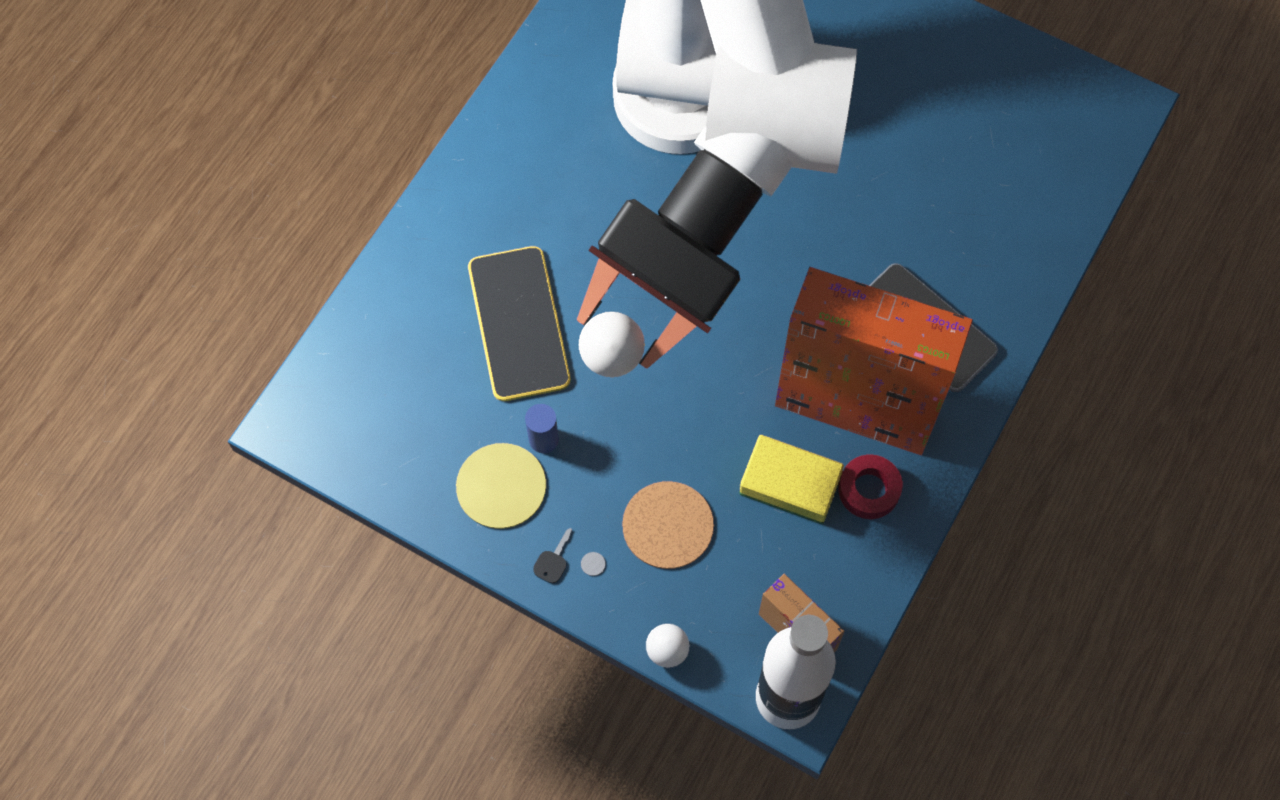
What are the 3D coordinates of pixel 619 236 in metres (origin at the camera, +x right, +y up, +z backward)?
(-0.017, 0.139, -1.490)

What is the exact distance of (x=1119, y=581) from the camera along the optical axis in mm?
2286

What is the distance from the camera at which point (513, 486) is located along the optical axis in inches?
66.77

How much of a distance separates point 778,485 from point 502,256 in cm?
37.3

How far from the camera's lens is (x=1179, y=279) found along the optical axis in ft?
8.04

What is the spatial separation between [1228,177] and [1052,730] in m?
0.86

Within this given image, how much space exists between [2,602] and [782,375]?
3.887 feet

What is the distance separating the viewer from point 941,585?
228.5 cm

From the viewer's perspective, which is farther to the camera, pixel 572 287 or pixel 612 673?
pixel 612 673

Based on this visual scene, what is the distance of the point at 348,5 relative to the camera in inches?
103.58

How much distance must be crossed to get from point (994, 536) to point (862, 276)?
2.145 ft

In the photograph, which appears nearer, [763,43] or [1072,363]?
[763,43]

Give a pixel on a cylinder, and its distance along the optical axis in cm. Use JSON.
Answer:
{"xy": [542, 428], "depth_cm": 166.3}

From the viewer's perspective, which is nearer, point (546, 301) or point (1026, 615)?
point (546, 301)

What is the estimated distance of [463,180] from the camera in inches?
72.00

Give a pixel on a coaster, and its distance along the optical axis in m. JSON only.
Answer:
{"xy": [667, 525], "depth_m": 1.680}

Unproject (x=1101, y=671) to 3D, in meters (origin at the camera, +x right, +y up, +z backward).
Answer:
(0.589, -0.347, -2.241)

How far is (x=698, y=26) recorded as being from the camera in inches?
65.85

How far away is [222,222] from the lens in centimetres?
249.3
